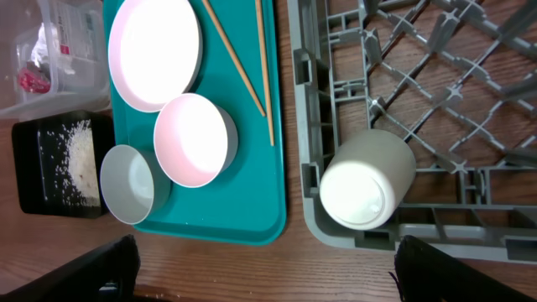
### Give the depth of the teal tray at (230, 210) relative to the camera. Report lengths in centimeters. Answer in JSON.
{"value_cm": 38.4}

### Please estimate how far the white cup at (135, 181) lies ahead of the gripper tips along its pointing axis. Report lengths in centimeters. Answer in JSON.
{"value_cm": 32.1}

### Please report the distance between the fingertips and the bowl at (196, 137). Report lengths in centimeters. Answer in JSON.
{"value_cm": 31.5}

